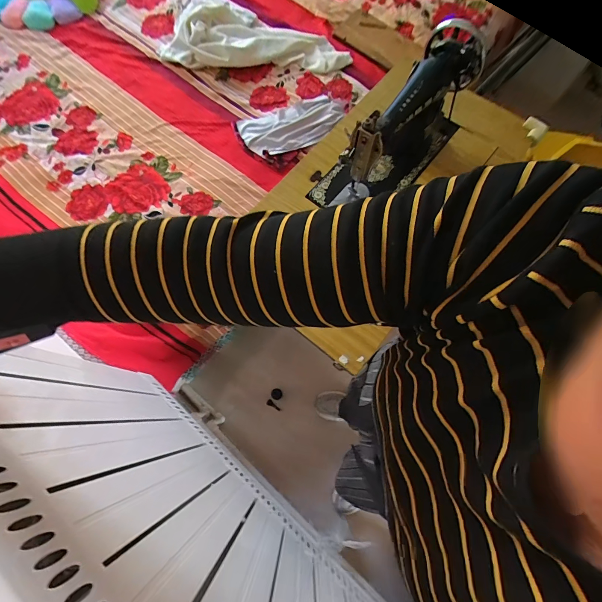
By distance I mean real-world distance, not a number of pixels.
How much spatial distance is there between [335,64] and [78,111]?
1.009m

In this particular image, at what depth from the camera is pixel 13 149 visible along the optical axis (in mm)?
1172

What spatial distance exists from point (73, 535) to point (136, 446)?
0.228m

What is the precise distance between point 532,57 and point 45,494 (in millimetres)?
1915

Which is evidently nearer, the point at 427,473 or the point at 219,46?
the point at 427,473

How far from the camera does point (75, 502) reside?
11.69 inches

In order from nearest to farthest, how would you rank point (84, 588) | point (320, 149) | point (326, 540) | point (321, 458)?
point (84, 588)
point (320, 149)
point (326, 540)
point (321, 458)

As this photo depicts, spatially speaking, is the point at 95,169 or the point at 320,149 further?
the point at 95,169

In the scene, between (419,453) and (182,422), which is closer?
(419,453)

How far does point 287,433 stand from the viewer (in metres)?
1.590

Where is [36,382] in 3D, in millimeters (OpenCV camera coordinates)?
(-332, 103, 413)

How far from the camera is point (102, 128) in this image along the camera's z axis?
1203mm

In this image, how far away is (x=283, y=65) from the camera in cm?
137.6

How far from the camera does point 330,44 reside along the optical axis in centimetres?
145.9

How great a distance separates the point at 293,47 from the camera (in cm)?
136.6

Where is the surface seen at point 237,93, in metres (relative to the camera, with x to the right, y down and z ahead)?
(-0.245, -0.803, 1.294)

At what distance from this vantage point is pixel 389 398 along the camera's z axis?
0.282 meters

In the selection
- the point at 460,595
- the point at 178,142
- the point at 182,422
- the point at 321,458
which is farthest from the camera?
the point at 321,458

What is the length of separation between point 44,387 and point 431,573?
467 millimetres

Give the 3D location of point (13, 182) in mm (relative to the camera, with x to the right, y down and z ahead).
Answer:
(-978, -403, 1129)

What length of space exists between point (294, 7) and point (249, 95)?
65.4 cm

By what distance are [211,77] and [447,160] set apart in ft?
3.298

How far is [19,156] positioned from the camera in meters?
1.162
